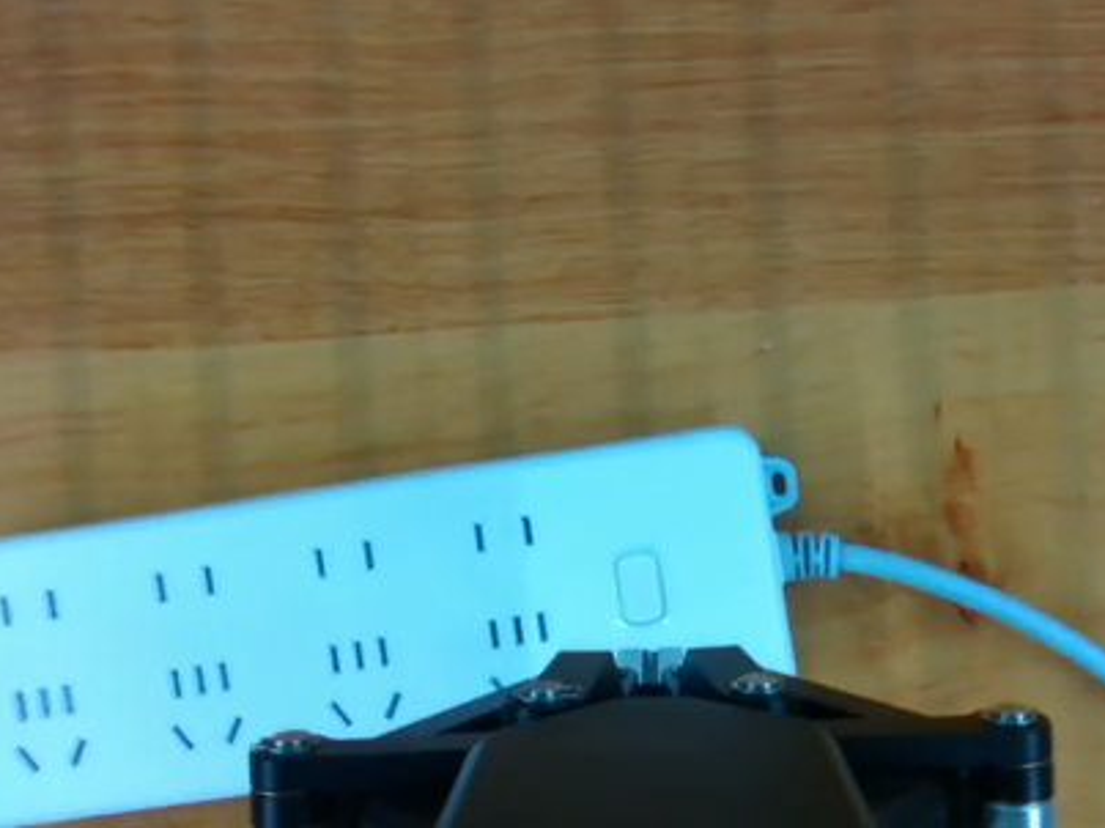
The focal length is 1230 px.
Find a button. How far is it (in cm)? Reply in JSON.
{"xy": [634, 568], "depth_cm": 32.2}
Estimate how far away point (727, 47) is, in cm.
34.8
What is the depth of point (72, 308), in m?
0.353
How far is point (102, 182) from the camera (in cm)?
35.3
